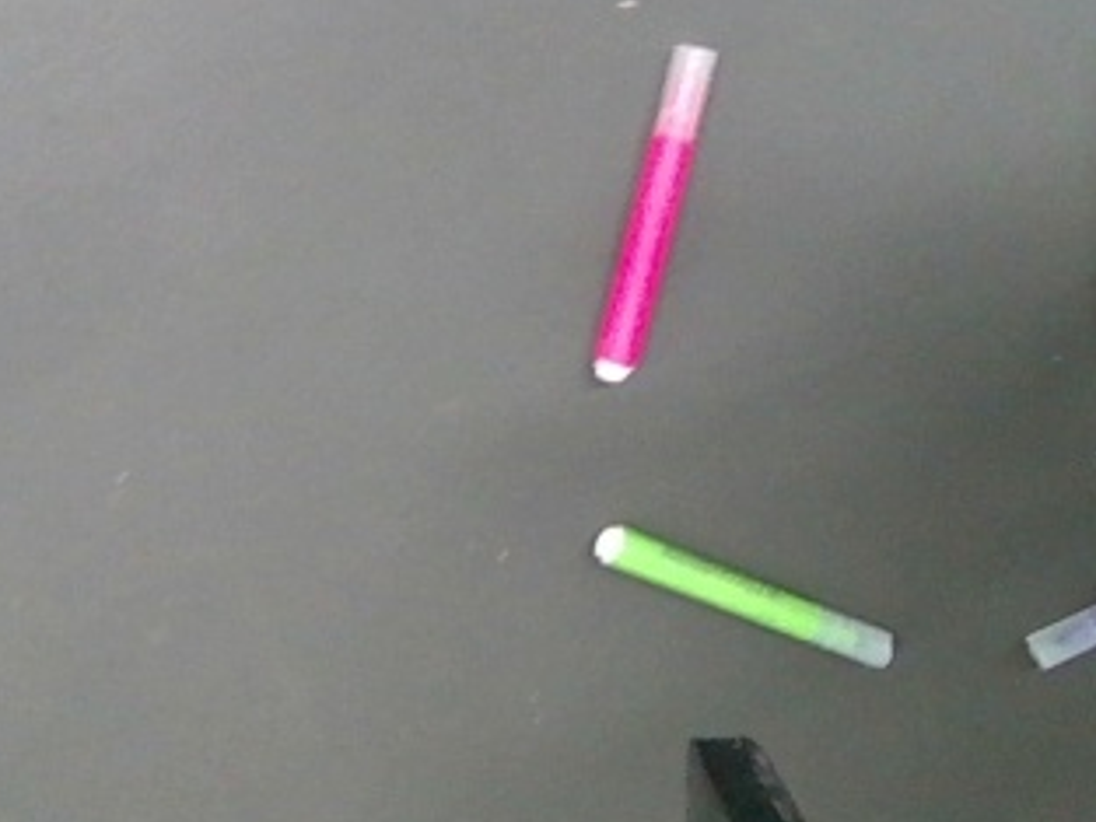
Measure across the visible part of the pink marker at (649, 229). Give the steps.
Actual size ≈ 13.5 cm
Opposite edges: (610, 384), (697, 45)
Size in the image = √((697 − 610)² + (384 − 45)²) = 350 px
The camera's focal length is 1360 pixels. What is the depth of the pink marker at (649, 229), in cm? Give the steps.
Distance = focal length × actual size ÷ size in the image = 1360 × 13.5 ÷ 350 = 52.5 cm
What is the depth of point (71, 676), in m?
0.571
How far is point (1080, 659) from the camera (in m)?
0.580
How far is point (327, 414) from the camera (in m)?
0.549
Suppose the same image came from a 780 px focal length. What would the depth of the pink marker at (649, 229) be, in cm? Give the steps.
Distance = focal length × actual size ÷ size in the image = 780 × 13.5 ÷ 350 = 30.1 cm
